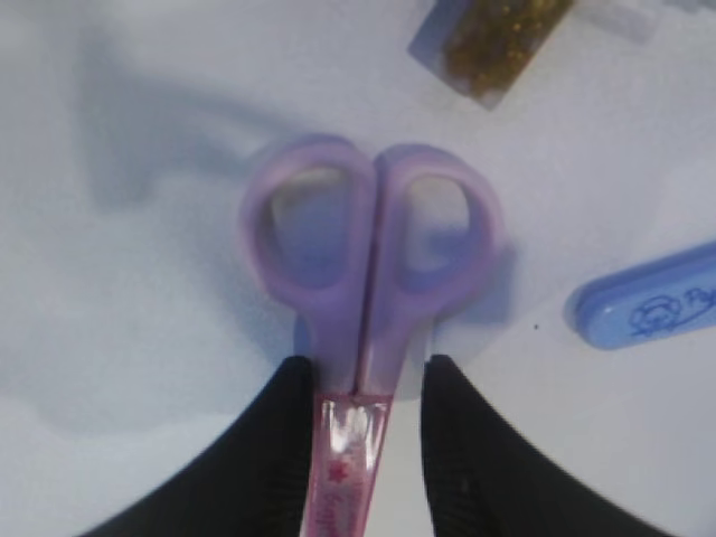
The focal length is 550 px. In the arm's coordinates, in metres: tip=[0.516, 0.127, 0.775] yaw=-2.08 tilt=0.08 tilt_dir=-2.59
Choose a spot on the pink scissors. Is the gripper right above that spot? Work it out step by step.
Pink scissors: at (364, 302)
Going straight down, the gripper lands at: (368, 393)
Gap right in the image ≈ -0.001 m
Gap up in the image ≈ 0.022 m
Image right, in the arm's axes = (cos(yaw), sin(yaw)) = (cos(-2.08), sin(-2.08)) = (-0.487, -0.873)
Image up, in the arm's axes = (-sin(yaw), cos(yaw)) = (0.873, -0.487)
Move = gap right × image right + gap up × image up = -0.001 × (-0.487, -0.873) + 0.022 × (0.873, -0.487) = (0.020, -0.010) m
Target = tip + move = (0.516, 0.127) + (0.020, -0.010) = (0.536, 0.117) m
Length of the move = √(0.020² + (-0.010)²) = 0.022 m
Lined up (within 0.02 m)? 0.022 ≥ 0.02, so no
